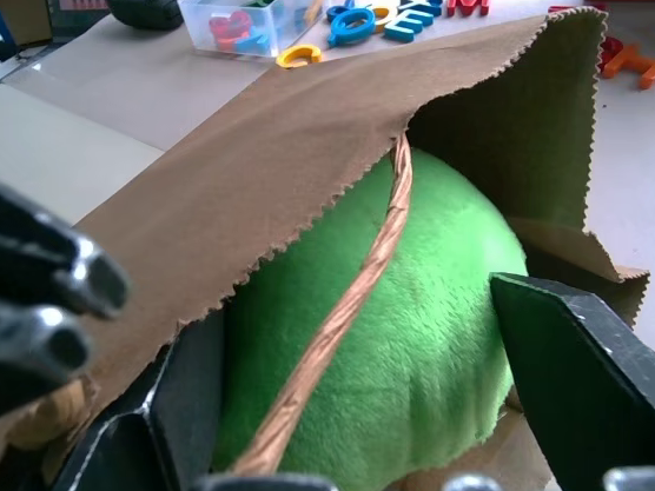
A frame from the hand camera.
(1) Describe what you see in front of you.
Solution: A brown paper bag with a jagged edge and a twisted paper handle is open in front of you, with a large, fuzzy green object inside it. Your dark gripper fingers are on either side of the green object. Behind the bag, colorful letter-shaped pieces and a clear plastic container sit on a light-coloured surface.
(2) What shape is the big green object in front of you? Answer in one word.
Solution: Round
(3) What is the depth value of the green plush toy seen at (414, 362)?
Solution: 8.3 cm
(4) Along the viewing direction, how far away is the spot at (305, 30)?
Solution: 47.0 cm
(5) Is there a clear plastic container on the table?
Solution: Yes, there is a clear plastic container near the top of the view.
